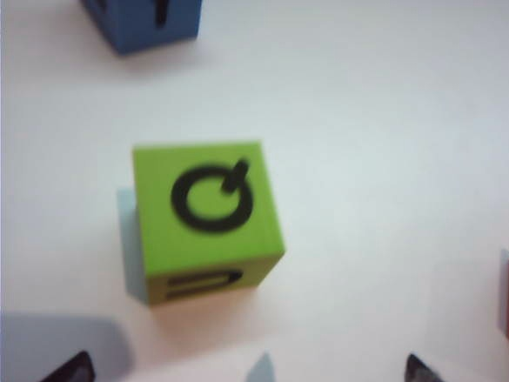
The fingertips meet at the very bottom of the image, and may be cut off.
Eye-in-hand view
Tool tip moves 10 centimeters along its heading. Still short of the blue block afterwards? Yes or no? Yes.
Along the gripper frame's vertical axis, how far is the blue block from where the gripper points, in centimetres? A rough figure will do. Count down as positive. -6
Figure out whether the blue block lies left or right of the hand. left
